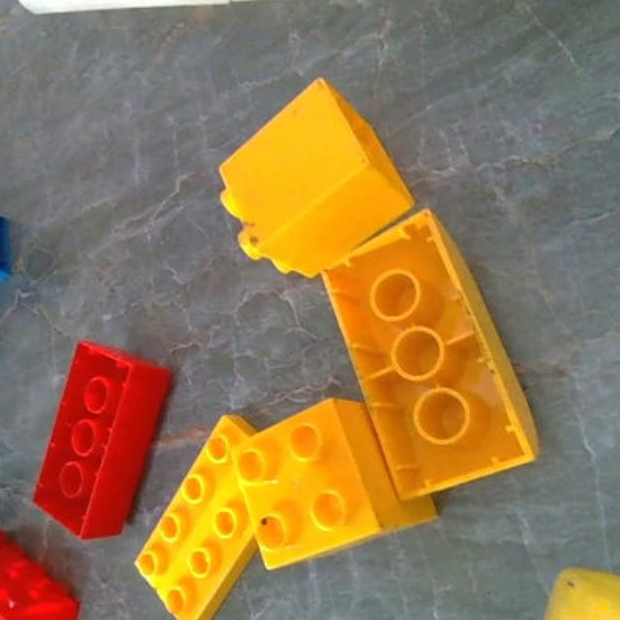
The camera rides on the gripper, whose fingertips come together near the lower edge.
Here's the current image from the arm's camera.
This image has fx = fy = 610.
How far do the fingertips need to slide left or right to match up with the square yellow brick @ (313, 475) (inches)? Right by 0.7 in
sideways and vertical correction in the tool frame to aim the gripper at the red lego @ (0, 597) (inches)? Left by 3.5 in, down by 4.0 in
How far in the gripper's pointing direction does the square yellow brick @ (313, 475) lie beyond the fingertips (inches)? Approx. 1.9 in
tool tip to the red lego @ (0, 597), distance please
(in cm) Approx. 16.6 cm
